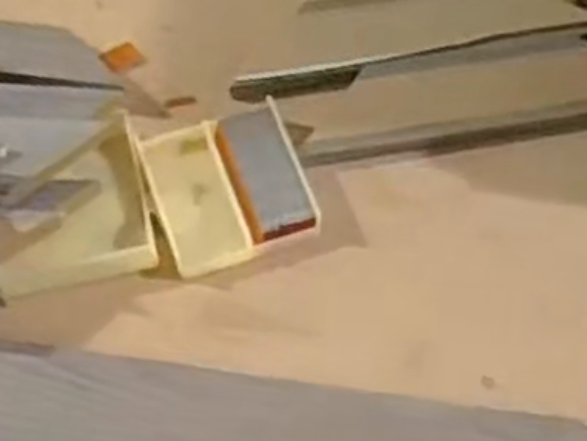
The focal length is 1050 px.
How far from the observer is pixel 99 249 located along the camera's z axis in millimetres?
468

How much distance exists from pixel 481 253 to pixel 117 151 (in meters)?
0.17

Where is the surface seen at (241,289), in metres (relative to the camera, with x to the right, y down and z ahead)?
(-0.023, 0.030, 0.460)

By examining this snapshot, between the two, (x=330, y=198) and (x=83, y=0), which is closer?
(x=330, y=198)

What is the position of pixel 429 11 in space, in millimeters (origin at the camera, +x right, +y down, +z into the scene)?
(67, -102, 523)

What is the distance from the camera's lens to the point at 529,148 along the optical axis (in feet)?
1.59

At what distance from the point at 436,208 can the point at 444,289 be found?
0.04 m

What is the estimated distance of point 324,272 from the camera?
46.4 cm

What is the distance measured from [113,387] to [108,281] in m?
0.05

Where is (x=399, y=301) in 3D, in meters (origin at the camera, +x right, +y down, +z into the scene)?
(0.047, 0.036, 0.457)

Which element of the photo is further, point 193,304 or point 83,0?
point 83,0

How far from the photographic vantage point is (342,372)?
44.4cm

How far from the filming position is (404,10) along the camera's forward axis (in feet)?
1.73

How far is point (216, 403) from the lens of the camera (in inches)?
17.09

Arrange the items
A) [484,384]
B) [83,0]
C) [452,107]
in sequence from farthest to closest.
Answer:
1. [83,0]
2. [452,107]
3. [484,384]

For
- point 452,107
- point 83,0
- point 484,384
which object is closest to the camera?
point 484,384

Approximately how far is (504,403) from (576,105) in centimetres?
14.7

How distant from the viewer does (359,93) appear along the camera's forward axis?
0.50 meters

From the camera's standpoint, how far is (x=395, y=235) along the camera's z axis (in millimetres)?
471

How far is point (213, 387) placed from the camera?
17.26 inches

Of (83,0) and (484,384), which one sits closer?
(484,384)

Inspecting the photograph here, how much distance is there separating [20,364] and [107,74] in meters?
0.15

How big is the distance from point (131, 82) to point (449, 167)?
0.512ft
